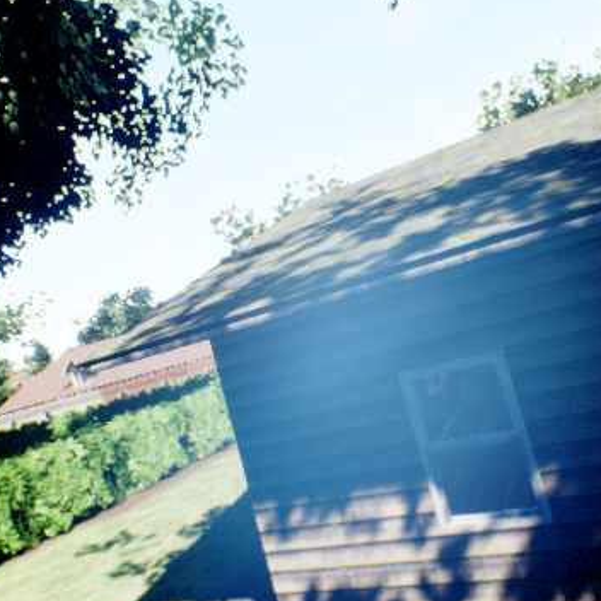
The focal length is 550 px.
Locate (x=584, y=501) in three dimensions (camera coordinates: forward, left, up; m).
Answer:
(4.67, -2.50, -1.76)

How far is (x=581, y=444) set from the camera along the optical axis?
465cm

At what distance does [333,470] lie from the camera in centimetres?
576

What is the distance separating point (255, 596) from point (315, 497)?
2.70 meters

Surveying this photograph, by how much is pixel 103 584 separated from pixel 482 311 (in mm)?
8559

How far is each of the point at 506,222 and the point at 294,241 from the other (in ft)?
11.7

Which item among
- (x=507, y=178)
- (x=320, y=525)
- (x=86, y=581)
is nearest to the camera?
(x=507, y=178)

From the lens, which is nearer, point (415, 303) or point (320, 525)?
point (415, 303)

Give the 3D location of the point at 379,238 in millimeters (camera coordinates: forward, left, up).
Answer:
(5012, -747, 578)

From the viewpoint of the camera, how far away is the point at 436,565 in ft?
17.5

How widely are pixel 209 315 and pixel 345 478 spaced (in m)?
2.27

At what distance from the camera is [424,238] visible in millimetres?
4313

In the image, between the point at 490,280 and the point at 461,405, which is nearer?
the point at 490,280

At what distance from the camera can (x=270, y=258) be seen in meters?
6.50

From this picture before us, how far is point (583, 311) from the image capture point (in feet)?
15.0

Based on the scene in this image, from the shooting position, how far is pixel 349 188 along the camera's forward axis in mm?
10313

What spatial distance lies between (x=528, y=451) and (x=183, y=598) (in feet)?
19.4

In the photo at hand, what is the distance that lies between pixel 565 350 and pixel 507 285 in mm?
746

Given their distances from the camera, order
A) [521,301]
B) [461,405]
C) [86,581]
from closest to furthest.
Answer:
[521,301]
[86,581]
[461,405]

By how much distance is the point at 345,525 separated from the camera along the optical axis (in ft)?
18.8

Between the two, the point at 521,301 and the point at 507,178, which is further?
the point at 507,178

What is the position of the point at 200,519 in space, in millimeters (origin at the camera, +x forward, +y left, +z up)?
(12003, 2111, -4716)

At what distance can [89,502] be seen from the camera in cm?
1481
